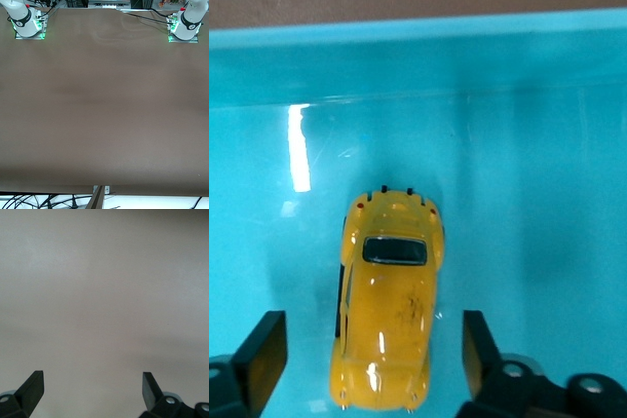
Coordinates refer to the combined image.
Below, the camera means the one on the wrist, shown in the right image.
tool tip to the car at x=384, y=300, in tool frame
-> right by 0.2 in, up by 0.6 in and back by 0.4 in
